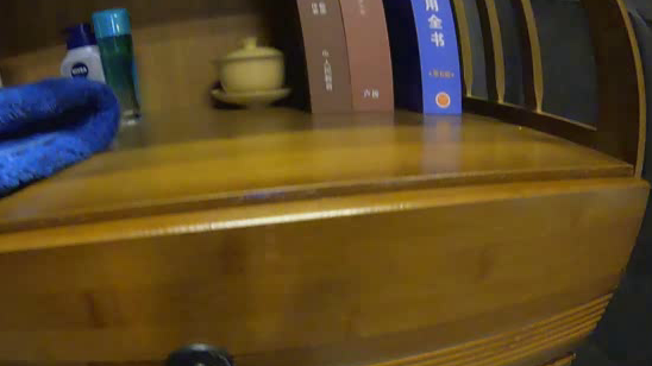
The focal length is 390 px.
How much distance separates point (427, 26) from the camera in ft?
0.999

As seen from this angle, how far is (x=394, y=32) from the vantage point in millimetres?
334

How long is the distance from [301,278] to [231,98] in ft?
0.953

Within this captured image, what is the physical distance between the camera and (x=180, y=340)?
0.393 feet

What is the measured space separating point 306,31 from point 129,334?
0.283 m

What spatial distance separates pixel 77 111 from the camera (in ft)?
0.687

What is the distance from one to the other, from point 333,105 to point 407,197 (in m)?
0.207

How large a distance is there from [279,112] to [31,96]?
0.698 ft

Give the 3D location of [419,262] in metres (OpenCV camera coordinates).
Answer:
(0.035, 0.031, 0.137)

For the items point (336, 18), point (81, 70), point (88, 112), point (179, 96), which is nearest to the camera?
point (88, 112)

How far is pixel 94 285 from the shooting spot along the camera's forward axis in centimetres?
10.6

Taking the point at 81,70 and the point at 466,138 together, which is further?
the point at 81,70

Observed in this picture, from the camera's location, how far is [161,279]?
0.368 ft

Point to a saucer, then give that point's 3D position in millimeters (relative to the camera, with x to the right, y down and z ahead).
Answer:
(251, 98), at (-67, -96, 368)

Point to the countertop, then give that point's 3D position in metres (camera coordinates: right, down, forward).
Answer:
[332, 150], at (0.004, -0.018, 0.188)

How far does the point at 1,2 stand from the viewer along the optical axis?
0.326m

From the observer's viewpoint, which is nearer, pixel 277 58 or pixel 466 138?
pixel 466 138

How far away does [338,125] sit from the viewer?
26.1 cm

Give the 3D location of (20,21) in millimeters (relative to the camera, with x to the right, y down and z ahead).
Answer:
(-351, -264, 345)
